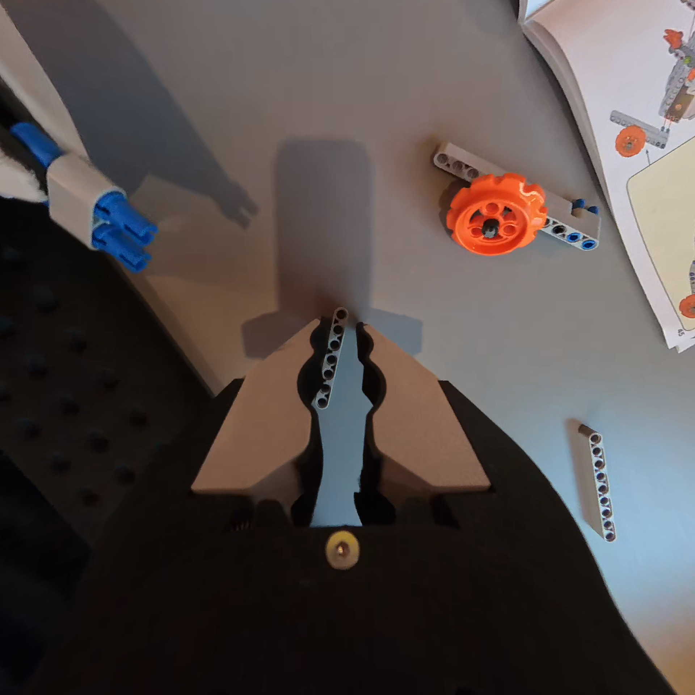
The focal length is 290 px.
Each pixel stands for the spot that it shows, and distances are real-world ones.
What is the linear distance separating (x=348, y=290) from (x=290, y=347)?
0.192 feet

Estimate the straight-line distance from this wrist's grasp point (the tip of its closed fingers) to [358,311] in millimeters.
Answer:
11

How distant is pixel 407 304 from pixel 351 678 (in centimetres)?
14.0

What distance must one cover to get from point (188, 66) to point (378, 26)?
9.0cm

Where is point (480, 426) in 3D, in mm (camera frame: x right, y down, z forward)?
(36, 21, 78)

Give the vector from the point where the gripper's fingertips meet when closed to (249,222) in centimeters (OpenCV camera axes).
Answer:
(-4.8, -5.1, -0.5)

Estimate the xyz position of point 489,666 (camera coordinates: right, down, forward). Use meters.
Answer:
(0.019, 0.042, 0.039)

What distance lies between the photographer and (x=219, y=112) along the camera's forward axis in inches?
5.51

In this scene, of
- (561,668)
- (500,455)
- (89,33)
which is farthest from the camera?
(89,33)

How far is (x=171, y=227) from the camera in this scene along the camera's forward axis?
14.8 centimetres

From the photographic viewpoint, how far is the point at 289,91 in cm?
13.9

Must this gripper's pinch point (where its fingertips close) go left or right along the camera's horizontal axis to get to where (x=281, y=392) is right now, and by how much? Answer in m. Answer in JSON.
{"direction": "left", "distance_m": 0.019}

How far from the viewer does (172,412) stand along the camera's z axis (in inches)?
5.74

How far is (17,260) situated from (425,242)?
0.624 feet

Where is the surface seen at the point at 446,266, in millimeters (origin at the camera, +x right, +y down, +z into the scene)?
(52, -43, 154)

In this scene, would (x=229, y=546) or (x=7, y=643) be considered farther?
(x=7, y=643)

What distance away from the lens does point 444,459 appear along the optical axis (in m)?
0.070

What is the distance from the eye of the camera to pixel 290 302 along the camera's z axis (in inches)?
6.14

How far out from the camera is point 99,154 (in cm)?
14.2

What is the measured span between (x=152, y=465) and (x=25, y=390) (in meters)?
0.130

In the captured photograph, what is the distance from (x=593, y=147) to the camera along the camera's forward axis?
138 millimetres

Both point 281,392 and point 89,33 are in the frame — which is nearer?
point 281,392

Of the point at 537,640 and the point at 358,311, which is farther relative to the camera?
the point at 358,311

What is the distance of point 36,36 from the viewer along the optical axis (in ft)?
0.437

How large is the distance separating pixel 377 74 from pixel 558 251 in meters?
0.126

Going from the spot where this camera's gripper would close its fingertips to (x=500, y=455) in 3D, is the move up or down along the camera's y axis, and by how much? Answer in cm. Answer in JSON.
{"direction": "down", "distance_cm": 3.9}

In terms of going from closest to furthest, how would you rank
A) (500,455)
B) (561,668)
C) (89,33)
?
(561,668)
(500,455)
(89,33)
